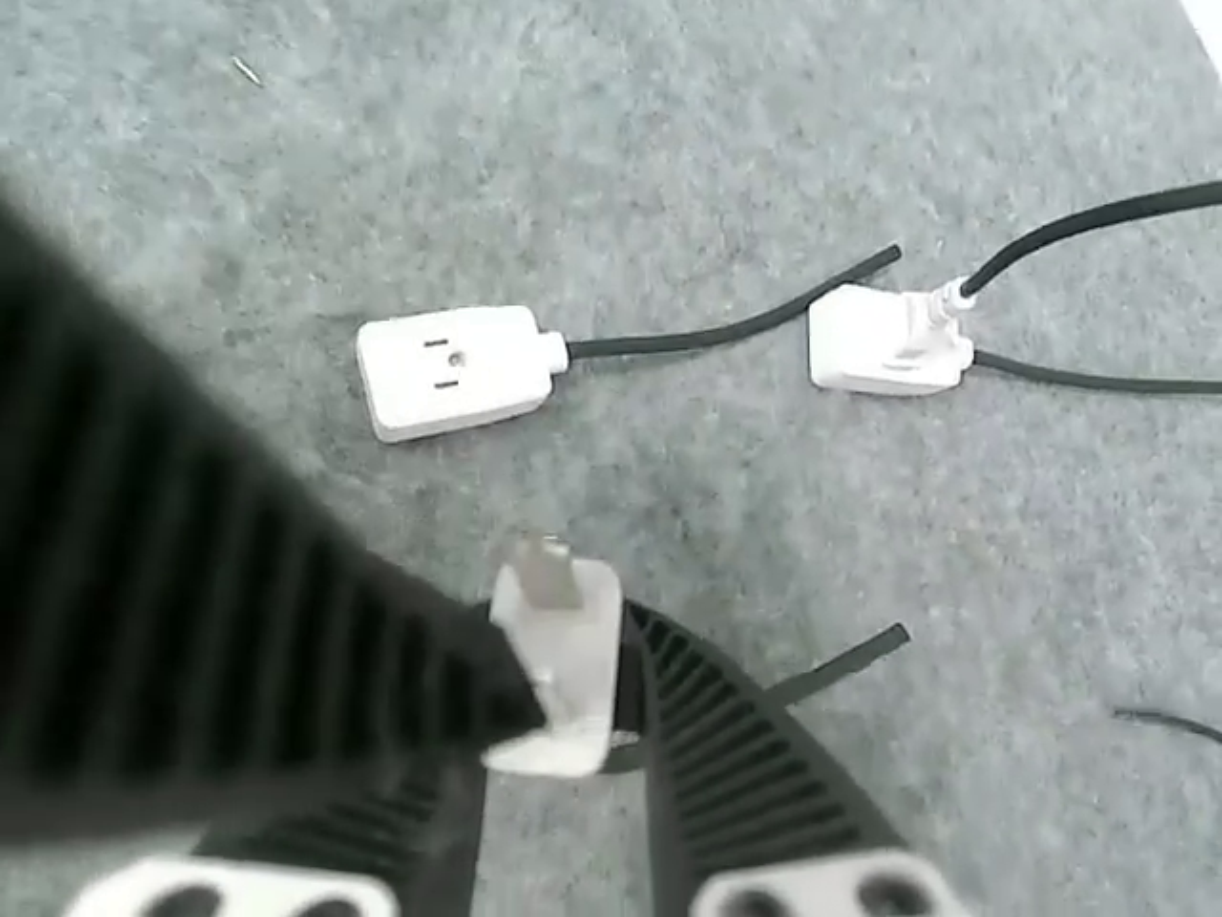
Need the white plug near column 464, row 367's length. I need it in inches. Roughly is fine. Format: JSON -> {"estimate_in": 2}
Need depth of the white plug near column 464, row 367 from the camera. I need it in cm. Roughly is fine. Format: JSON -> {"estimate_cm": 23}
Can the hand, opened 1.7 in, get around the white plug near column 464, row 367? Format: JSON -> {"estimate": true}
